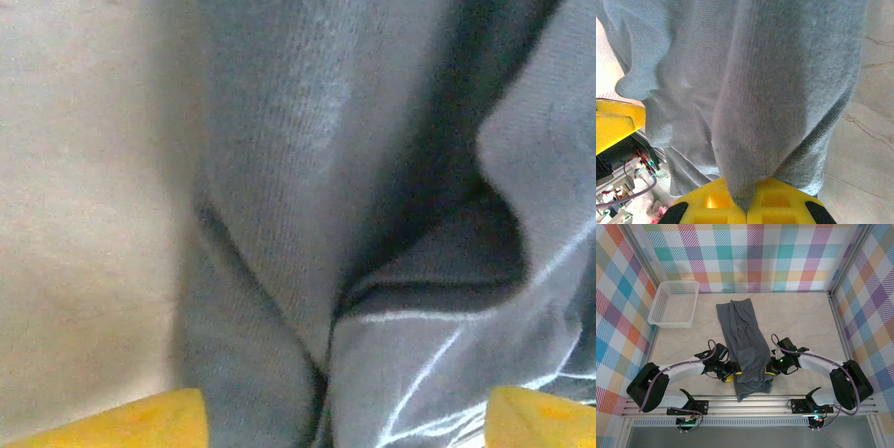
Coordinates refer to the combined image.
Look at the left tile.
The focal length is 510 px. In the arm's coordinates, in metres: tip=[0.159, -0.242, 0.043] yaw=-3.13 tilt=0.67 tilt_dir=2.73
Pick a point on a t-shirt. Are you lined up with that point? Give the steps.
T-shirt: pixel (361, 231)
Going straight down, the gripper lands at: (345, 414)
Gap right in the picture ≈ 0.010 m
Gap up in the picture ≈ 0.032 m
Picture right, in the arm's axes = (cos(yaw), sin(yaw)) = (cos(-3.13), sin(-3.13)) = (-1.000, -0.012)
Picture up, in the arm's axes = (-sin(yaw), cos(yaw)) = (0.012, -1.000)
Move = gap right · picture right + gap up · picture up = 0.010 · (-1.000, -0.012) + 0.032 · (0.012, -1.000) = (-0.010, -0.032) m
Goal = tip + move = (0.159, -0.242) + (-0.010, -0.032) = (0.149, -0.274) m
Length of the move = √((-0.010)² + (-0.032)²) = 0.034 m
Lined up (within 0.02 m)? 0.034 ≥ 0.02, so no
